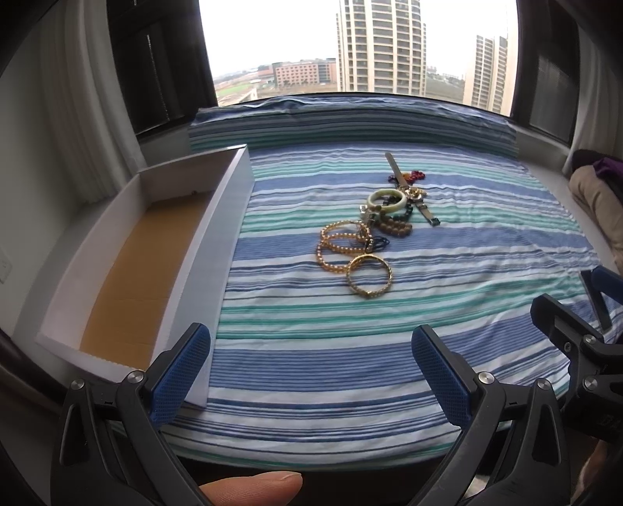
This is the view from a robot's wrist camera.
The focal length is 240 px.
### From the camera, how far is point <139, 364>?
Roughly 9.9 inches.

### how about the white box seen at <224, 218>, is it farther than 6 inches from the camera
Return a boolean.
True

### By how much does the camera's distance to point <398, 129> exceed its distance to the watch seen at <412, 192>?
Roughly 7.4 inches.

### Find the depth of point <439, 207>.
Roughly 16.8 inches.

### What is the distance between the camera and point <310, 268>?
Roughly 13.8 inches.

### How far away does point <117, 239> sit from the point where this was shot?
Roughly 16.0 inches.

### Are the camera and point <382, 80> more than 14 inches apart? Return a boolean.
True

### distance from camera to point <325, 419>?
Roughly 8.3 inches.

